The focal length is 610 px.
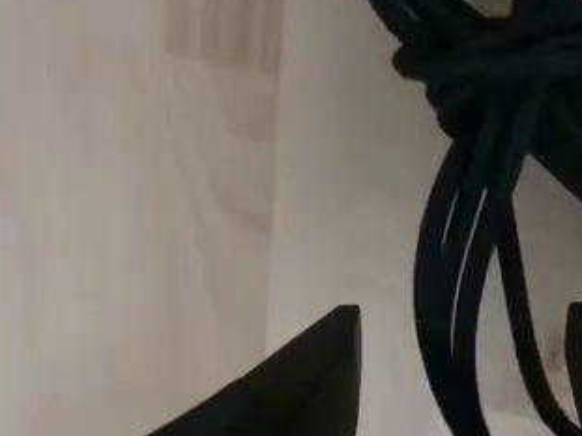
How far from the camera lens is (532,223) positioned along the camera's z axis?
0.125 meters

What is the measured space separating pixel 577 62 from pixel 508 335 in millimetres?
71

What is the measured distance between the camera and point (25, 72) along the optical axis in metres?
0.155

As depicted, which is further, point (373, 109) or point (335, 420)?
point (373, 109)

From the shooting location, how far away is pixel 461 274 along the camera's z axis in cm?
10.2

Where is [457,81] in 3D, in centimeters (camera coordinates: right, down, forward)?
(2.7, -2.2, 9.5)

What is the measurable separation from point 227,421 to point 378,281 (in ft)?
0.274

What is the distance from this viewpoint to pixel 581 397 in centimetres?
9.0

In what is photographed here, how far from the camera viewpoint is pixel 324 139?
0.135m

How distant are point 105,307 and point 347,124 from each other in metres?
0.088

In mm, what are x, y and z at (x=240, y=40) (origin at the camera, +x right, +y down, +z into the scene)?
(-10, -38, 134)

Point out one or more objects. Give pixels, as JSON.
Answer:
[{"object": "black loose tangle cable", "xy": [523, 62]}]

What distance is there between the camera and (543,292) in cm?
13.0

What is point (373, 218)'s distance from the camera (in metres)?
0.138

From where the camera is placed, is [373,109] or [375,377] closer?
[373,109]

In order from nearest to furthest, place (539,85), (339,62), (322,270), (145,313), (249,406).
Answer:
1. (249,406)
2. (539,85)
3. (339,62)
4. (322,270)
5. (145,313)

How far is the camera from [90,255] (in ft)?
0.558
